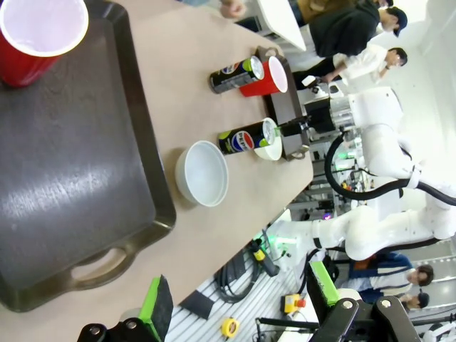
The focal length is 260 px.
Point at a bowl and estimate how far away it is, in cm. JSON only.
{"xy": [201, 169], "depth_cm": 48.6}
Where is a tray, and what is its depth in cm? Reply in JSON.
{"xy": [83, 174], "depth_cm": 31.4}
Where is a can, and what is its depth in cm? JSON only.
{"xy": [247, 71], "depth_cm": 47.2}
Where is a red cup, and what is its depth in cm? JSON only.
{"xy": [274, 82], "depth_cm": 57.0}
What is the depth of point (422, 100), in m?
3.10
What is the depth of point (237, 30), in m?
0.69
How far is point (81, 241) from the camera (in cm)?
30.2
